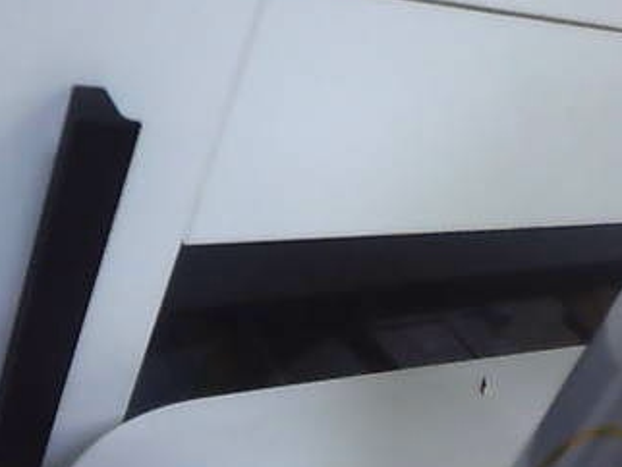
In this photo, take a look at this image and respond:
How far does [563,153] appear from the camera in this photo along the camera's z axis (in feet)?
0.836

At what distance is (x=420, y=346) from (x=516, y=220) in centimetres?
5.1

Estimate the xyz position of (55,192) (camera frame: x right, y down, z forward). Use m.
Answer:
(-0.047, -0.008, 0.165)

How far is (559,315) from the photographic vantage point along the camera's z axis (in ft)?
1.033

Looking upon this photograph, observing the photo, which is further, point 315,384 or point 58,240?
point 315,384

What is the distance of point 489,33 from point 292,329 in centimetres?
9.6

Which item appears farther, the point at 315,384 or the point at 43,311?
the point at 315,384

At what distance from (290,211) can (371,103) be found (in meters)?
0.033

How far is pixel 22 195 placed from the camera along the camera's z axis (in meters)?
0.174

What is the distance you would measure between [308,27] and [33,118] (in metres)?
0.058

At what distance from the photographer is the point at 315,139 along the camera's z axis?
0.669ft

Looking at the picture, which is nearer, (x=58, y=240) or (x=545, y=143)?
(x=58, y=240)

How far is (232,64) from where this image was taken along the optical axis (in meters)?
0.179

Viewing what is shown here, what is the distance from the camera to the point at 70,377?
0.211 metres

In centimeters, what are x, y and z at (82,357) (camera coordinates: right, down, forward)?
(-5.3, 2.9, 21.0)

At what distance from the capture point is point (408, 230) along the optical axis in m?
0.242

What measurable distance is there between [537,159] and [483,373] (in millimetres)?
73

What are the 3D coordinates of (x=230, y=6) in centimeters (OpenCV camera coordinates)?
(-1.6, -4.5, 17.0)

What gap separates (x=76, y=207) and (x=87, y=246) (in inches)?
0.41

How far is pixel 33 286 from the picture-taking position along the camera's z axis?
174 mm

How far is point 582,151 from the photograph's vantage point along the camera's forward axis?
0.259m
